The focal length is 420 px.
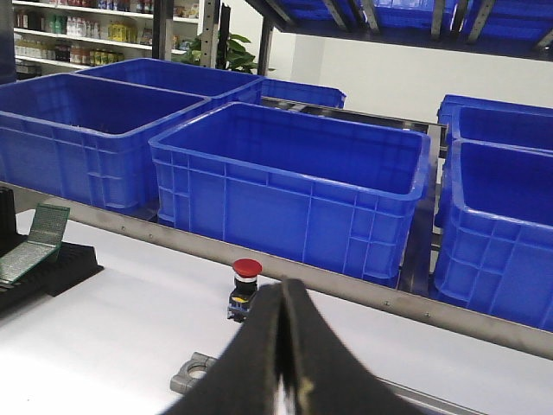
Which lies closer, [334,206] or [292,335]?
[292,335]

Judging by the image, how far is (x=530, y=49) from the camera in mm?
2061

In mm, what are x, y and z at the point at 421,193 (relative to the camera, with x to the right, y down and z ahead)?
(200, -6, 580)

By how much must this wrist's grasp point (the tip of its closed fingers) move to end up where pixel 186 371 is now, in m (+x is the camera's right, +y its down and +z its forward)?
(-0.095, 0.150, 0.333)

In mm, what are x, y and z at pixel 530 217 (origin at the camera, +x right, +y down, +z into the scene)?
(482, 37, 806)

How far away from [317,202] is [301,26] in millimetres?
2079

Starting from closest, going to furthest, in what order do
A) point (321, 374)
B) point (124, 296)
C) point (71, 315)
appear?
point (321, 374), point (71, 315), point (124, 296)

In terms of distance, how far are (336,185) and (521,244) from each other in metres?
0.239

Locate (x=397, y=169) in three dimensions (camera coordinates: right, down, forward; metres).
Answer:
(0.248, -0.056, 0.858)

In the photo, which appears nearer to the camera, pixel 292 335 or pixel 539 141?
pixel 292 335

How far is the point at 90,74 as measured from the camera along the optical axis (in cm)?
114.3

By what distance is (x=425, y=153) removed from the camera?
0.730 metres

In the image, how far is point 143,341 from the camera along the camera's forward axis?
0.500 m

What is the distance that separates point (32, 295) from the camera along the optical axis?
1.758 feet

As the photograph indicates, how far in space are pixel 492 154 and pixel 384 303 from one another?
37.5 centimetres

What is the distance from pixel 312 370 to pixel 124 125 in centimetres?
108.5

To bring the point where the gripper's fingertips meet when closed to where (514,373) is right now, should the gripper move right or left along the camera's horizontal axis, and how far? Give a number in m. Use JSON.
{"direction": "right", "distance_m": 0.290}

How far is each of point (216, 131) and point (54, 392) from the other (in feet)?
1.875

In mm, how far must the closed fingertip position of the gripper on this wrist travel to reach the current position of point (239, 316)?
455

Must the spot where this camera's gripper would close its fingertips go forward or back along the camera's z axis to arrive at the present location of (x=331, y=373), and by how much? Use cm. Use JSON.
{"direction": "back", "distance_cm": 4.5}

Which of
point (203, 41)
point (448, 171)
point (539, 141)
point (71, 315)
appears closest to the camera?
point (71, 315)

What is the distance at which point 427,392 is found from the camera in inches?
18.83

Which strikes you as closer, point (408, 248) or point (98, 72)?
point (408, 248)

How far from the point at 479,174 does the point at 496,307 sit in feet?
1.017

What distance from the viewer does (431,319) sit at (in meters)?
0.611

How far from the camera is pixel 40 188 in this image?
32.01 inches

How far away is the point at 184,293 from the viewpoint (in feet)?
1.988
